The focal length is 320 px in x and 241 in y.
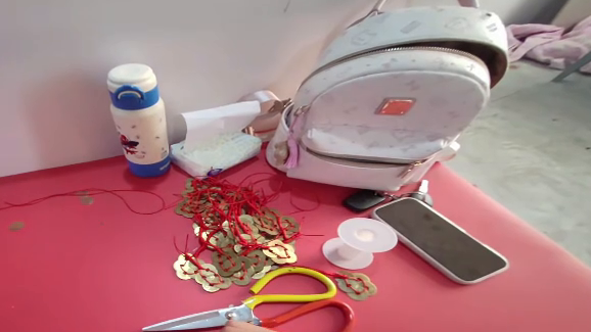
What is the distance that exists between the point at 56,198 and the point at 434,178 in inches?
23.76

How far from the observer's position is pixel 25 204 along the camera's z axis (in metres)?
0.407

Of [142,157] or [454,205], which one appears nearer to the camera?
[142,157]

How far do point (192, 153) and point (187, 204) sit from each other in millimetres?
108

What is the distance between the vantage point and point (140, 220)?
1.426 ft

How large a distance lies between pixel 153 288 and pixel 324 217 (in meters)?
0.280

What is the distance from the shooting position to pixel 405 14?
17.87 inches

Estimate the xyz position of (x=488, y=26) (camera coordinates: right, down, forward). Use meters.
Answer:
(0.173, -0.179, 0.468)

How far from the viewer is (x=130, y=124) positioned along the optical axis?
41.3 cm

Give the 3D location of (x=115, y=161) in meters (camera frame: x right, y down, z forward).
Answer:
(-0.307, -0.023, 0.527)

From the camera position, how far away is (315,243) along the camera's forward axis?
0.469m

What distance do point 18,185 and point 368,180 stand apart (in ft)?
1.824

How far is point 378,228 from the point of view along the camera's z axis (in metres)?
0.433

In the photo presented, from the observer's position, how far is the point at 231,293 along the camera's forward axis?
1.229ft

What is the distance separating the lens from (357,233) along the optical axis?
0.423 meters

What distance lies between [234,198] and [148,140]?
16.7 centimetres

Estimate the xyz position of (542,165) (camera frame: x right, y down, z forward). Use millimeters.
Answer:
(1038, 36, 2070)

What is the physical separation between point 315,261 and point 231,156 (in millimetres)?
246

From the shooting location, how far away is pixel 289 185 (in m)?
0.564
